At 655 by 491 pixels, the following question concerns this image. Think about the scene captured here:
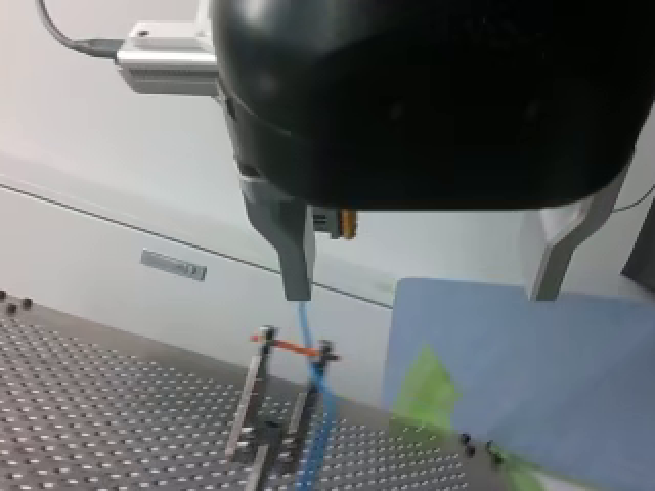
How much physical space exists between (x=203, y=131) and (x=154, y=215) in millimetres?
215

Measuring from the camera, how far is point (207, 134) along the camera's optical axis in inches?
51.13

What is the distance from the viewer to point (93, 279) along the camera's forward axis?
1.14 meters

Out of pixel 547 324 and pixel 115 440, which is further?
pixel 547 324

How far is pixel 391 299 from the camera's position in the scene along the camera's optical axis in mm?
1116

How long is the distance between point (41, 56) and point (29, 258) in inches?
17.33

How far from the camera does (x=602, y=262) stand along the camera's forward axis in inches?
50.15

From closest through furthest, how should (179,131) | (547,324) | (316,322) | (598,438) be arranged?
(598,438), (547,324), (316,322), (179,131)

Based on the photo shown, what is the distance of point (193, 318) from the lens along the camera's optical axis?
112.2 centimetres

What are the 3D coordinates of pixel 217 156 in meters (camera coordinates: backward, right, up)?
(-1.301, -0.223, 0.182)

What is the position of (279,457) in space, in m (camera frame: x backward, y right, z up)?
(-0.294, -0.023, -0.100)

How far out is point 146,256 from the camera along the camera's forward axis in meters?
1.13

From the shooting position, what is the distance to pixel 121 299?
3.734ft

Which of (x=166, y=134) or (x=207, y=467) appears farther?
(x=166, y=134)

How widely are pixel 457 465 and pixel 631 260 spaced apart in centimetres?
82.8

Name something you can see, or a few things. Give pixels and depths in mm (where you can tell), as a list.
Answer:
- cable (326,410)
- clip post (248,393): 288 mm

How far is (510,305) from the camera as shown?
3.510ft

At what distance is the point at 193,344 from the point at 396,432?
1.836ft
